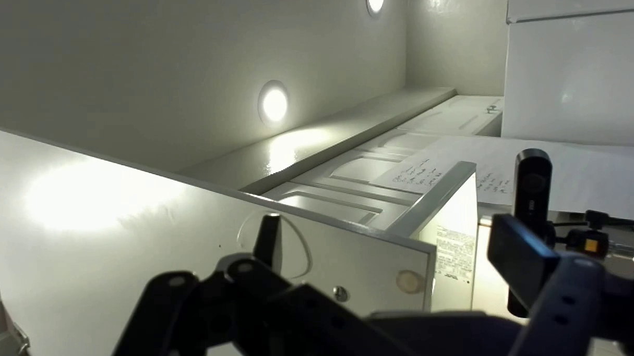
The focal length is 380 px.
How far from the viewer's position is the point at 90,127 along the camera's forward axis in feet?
3.466

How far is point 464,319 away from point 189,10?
51.45 inches

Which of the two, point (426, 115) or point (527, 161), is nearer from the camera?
point (527, 161)

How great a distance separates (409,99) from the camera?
1.940m

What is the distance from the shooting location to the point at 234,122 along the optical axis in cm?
141.4

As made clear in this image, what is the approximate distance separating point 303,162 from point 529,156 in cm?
98.2

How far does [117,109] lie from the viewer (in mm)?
1097

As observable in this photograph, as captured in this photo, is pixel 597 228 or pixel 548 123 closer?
pixel 597 228

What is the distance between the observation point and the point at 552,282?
3.94 inches

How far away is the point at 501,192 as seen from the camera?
99.0cm

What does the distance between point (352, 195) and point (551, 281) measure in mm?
1007

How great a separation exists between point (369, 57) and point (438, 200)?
1440 mm

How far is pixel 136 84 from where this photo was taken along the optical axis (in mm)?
1122

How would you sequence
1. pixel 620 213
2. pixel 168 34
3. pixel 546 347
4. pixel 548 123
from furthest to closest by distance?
1. pixel 548 123
2. pixel 168 34
3. pixel 620 213
4. pixel 546 347

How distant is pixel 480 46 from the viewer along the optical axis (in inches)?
77.80

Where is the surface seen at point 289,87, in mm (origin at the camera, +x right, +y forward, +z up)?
(-114, 1578, 375)

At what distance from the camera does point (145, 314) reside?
0.093m

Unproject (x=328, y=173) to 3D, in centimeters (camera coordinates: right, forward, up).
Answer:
(3.8, 127.1, 1.6)

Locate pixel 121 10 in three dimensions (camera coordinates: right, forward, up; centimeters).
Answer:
(-53.8, 105.2, 46.1)

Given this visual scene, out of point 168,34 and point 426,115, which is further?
point 426,115

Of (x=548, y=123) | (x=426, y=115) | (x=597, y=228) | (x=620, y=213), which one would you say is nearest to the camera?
(x=597, y=228)

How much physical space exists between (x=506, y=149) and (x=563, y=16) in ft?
1.497

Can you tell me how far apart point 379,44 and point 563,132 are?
3.318 ft
